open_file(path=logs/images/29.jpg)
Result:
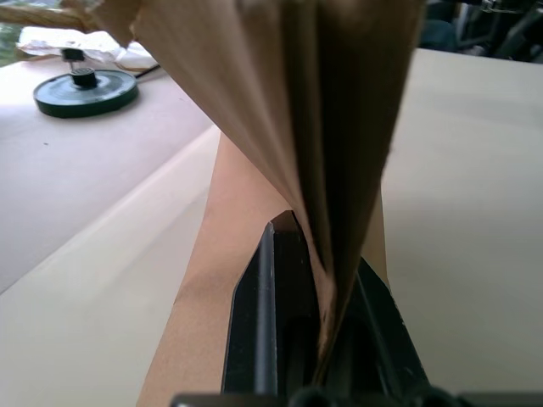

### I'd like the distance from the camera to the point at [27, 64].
0.469 m

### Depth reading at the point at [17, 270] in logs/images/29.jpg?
0.211 m

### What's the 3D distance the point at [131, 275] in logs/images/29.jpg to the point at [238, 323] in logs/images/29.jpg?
0.165 m

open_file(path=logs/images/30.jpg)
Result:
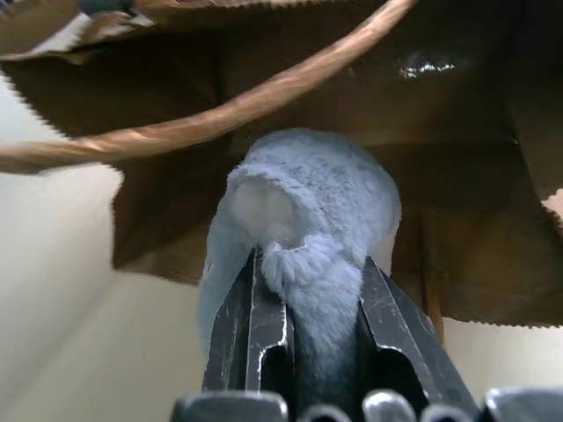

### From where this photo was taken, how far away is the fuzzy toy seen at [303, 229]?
0.070 m

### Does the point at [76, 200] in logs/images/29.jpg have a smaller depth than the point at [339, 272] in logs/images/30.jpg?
no

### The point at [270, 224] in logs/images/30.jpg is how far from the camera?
0.075 m

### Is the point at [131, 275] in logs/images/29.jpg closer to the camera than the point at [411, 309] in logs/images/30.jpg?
no

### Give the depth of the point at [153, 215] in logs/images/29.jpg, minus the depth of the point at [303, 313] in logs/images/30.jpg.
0.184 m

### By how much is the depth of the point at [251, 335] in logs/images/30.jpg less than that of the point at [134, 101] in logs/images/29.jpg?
0.333 m

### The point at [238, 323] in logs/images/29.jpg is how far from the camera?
0.062 m

